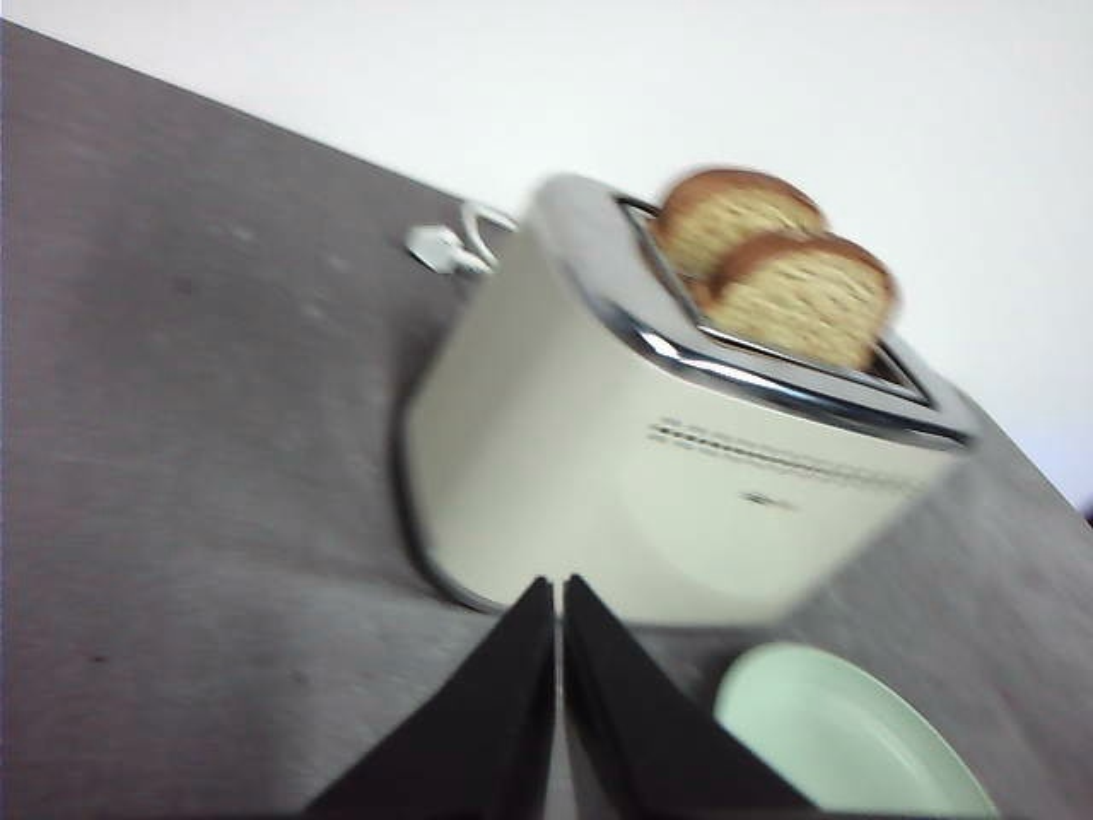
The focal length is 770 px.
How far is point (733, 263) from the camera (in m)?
0.34
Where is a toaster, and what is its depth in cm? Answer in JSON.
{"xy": [642, 451], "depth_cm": 31.4}
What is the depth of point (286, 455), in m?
0.40
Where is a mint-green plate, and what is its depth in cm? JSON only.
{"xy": [825, 725], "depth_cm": 46.1}
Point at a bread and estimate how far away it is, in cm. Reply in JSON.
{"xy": [723, 205], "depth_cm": 37.0}
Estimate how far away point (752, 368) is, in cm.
30.7
